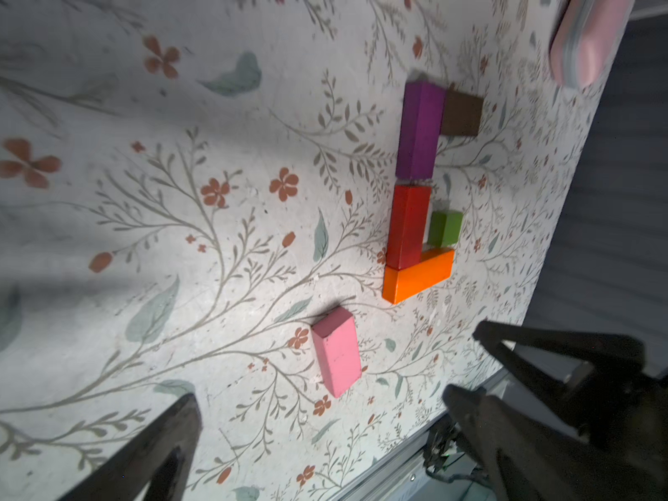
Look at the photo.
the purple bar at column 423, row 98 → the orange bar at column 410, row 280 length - 13 cm
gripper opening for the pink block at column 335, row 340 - 3 cm
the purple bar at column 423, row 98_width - 3 cm
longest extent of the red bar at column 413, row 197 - 6 cm
